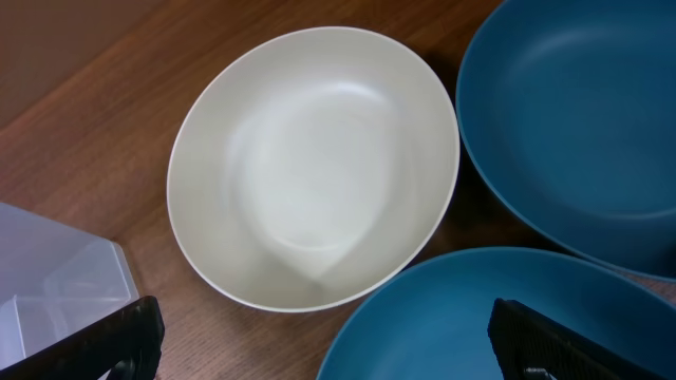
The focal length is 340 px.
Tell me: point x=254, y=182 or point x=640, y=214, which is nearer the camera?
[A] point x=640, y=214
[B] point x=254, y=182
A
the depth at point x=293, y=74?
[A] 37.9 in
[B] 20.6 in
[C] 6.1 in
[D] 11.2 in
D
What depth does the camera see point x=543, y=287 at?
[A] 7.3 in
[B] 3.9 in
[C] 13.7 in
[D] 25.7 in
A
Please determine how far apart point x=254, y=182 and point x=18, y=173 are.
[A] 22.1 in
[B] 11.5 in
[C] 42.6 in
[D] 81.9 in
B
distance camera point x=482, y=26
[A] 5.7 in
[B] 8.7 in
B
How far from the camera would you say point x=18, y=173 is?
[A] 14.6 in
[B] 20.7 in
A
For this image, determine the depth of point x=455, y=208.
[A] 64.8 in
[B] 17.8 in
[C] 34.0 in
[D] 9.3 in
D
